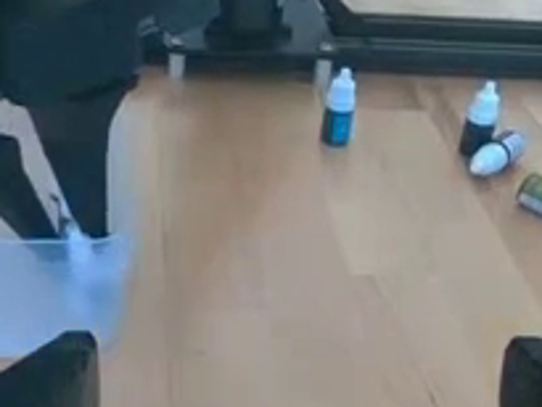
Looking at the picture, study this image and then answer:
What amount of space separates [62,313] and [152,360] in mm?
47

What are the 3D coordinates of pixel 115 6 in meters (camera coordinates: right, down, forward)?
(-0.053, -0.066, 0.288)

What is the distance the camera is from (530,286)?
0.448 m

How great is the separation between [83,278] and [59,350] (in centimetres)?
24.8

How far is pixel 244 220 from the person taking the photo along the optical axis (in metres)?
0.470

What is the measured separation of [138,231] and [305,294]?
98mm

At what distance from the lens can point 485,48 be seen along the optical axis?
2.209 feet

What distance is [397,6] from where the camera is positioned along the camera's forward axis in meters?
0.766

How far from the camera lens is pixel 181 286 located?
0.418m

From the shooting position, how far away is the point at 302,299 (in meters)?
0.418

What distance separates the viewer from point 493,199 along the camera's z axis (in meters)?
0.515

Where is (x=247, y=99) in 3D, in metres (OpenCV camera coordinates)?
(-0.018, -0.072, 0.594)

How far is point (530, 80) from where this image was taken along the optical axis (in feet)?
2.203

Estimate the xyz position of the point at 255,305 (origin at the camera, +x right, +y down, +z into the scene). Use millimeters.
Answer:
(-8, 50, 412)

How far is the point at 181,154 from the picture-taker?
524 millimetres
